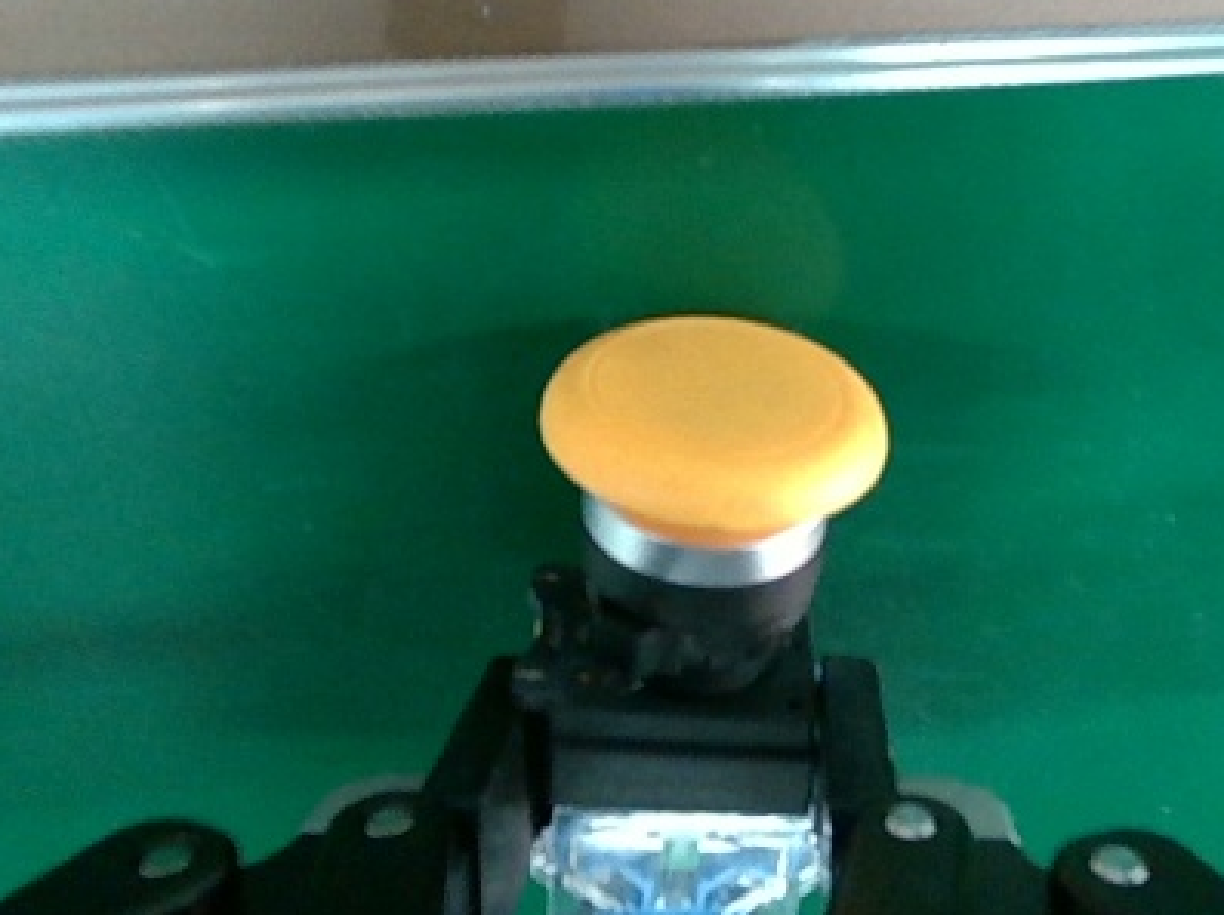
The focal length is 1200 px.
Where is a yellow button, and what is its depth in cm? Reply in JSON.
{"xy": [719, 432], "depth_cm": 13.2}
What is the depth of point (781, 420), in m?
0.134
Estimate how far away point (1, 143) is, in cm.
13.7
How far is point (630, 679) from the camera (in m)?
0.134
